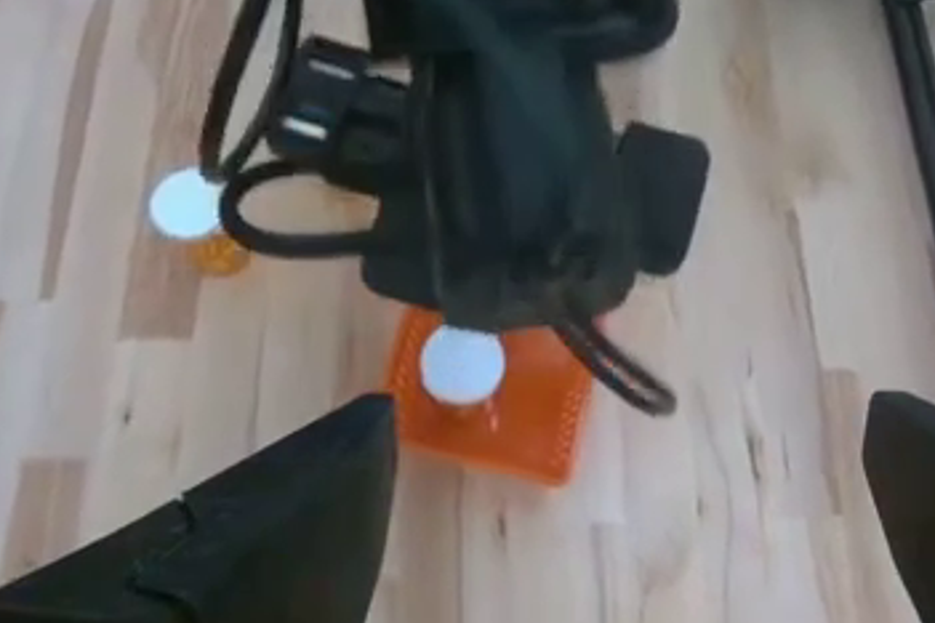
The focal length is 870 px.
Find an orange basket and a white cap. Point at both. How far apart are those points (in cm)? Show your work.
Orange basket: pixel (510, 435), depth ≈ 52.1 cm
White cap: pixel (462, 363), depth ≈ 46.8 cm
Gap in the image plane ≈ 5.4 cm
Depth gap = 52.1 − 46.8 = 5.3 cm
Total distance = √(gap in the image plane² + depth gap²) = √(5.4² + 5.3²) = 7.6 cm
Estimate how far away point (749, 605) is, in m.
0.494
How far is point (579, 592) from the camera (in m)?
0.491
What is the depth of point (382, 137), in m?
0.361
